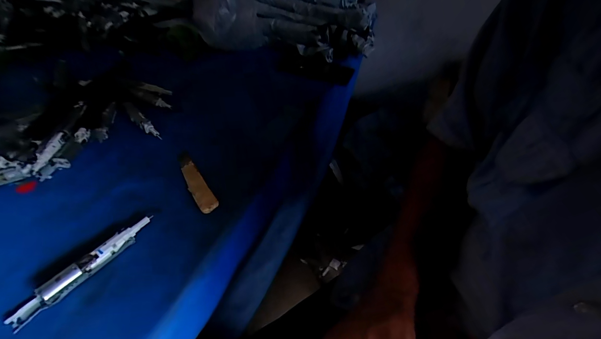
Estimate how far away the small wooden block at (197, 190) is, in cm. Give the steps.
Edges: (183, 165), (212, 211)
True span ≈ 7.0 cm
Span in pixels = √((212 − 183)² + (211 − 165)²) = 54 px
Focal length ≈ 270 px
Distance = focal length × true span ÷ span in pixels = 270 × 7.0 ÷ 54 = 35.0 cm
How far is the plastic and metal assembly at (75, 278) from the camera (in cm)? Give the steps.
Edges: (5, 324), (154, 216)
True span ≈ 18.2 cm
Span in pixels = √((154 − 5)² + (324 − 216)²) = 184 px
Distance = focal length × true span ÷ span in pixels = 270 × 18.2 ÷ 184 = 26.7 cm
